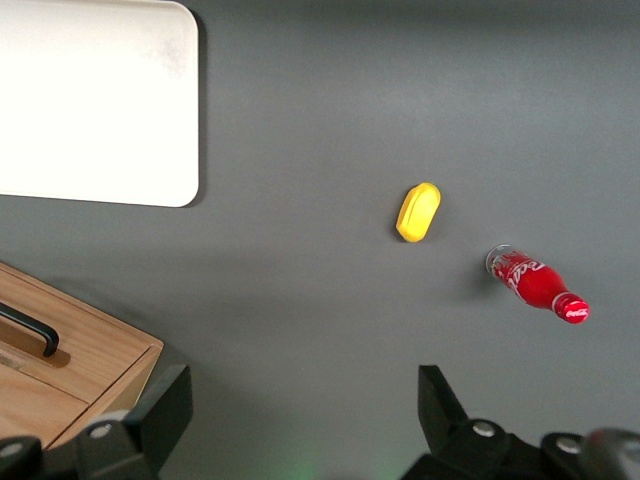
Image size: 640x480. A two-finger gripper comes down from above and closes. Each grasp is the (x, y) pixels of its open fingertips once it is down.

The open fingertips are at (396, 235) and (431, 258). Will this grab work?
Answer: No

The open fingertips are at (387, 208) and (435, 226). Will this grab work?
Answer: Yes

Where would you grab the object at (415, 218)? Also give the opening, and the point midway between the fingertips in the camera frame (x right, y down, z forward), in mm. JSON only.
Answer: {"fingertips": [[415, 179], [417, 243]], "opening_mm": 90, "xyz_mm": [127, -40, 534]}

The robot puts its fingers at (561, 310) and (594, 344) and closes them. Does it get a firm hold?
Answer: No

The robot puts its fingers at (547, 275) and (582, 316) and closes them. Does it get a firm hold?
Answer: Yes

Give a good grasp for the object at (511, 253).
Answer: [[534, 320], [580, 277]]

